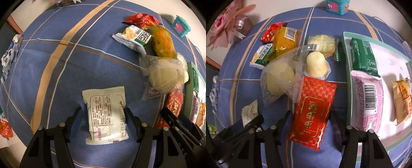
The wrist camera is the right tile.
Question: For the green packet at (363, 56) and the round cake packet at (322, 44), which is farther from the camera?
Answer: It's the round cake packet.

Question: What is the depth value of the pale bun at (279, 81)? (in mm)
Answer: Around 101mm.

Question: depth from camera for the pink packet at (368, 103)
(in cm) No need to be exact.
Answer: Depth: 8cm.

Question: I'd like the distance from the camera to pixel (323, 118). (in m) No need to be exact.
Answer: I'd say 0.10m.

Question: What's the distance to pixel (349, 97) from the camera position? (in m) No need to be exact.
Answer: Pixel (349, 97) sits about 0.11m away.

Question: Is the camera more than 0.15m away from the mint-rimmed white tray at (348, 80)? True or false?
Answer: False

